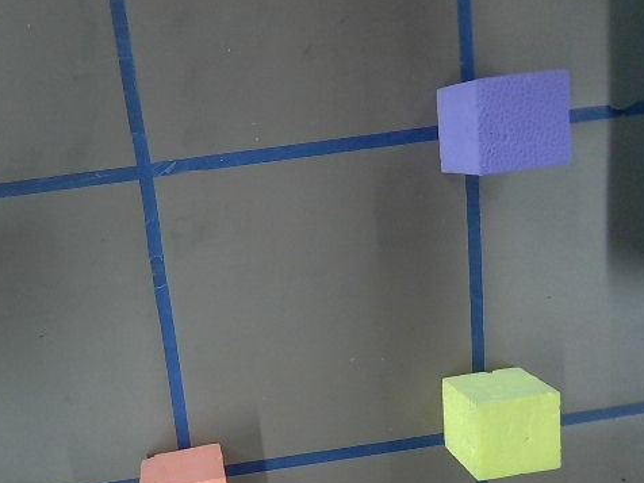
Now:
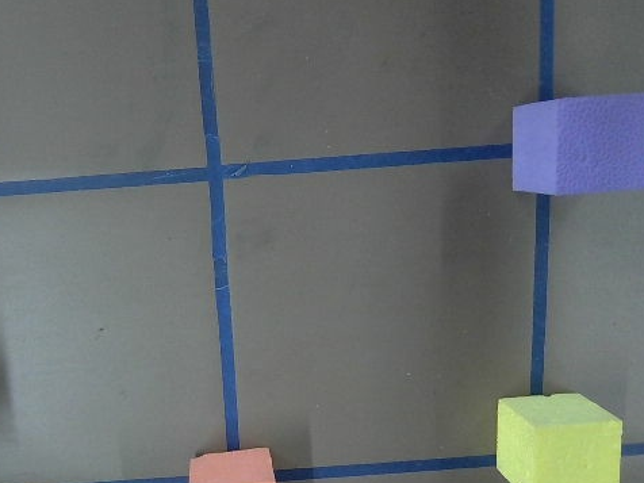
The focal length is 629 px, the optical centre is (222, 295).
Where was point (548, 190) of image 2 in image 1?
[473, 170]
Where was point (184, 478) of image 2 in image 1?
[135, 480]
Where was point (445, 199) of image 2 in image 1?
[377, 184]
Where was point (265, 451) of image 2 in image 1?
[217, 447]
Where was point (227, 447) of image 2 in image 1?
[179, 445]
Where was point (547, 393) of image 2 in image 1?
[488, 369]
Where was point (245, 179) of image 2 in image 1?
[176, 176]
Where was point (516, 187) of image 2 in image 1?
[444, 169]
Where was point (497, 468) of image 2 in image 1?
[445, 447]
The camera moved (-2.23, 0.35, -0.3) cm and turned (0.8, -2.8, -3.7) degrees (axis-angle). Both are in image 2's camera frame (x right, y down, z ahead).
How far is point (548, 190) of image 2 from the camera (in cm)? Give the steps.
Match in image 1: (473, 170)
Lens distortion: small
With the camera's turn undone = (473, 170) rotated by (-0.8, 2.8, 3.7) degrees = (516, 194)
Shift in x = 516 - 548 = -32 px
Pixels from centre = 516 - 222 = 294 px
Depth = (focal length · move right - pixels from centre · move ahead) / shift = (629 · (-2.23) - 294 · (-0.3)) / (-32) = (-1402.67 - (-88.2)) / (-32) = -1314.47 / (-32) = 41.1 cm
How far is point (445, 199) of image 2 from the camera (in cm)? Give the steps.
Match in image 1: (377, 184)
Lens distortion: small
With the camera's turn undone = (377, 184) rotated by (-0.8, 2.8, 3.7) degrees = (416, 203)
Shift in x = 416 - 445 = -29 px
Pixels from centre = 416 - 222 = 194 px
Depth = (focal length · move right - pixels from centre · move ahead) / shift = (629 · (-2.23) - 194 · (-0.3)) / (-29) = (-1402.67 - (-58.2)) / (-29) = -1344.47 / (-29) = 46.4 cm
